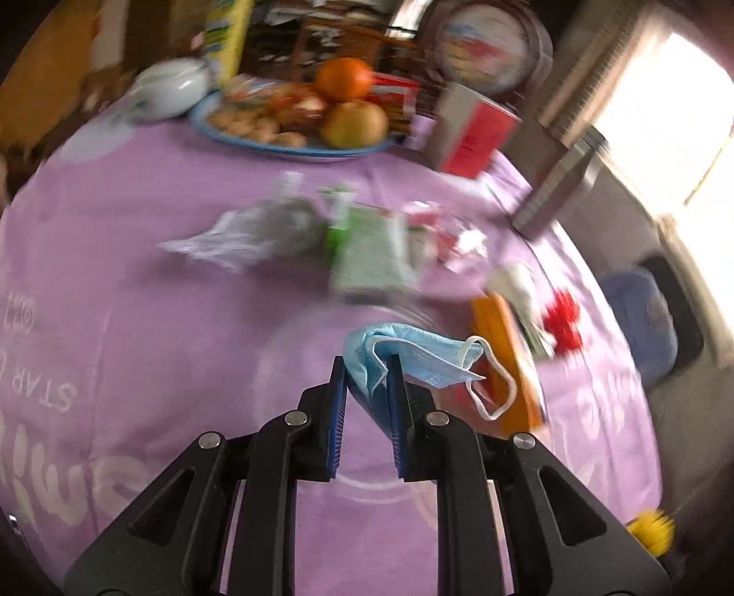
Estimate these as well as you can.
Of the metal flask located at 560,188 and the green carton located at 367,252, the shallower in depth is the green carton.
From the viewpoint of this photo, the purple tablecloth located at 138,284 is sixteen centimetres away.
Relative to the camera, the orange box located at 505,362 sits at a depth of seventeen centimetres.
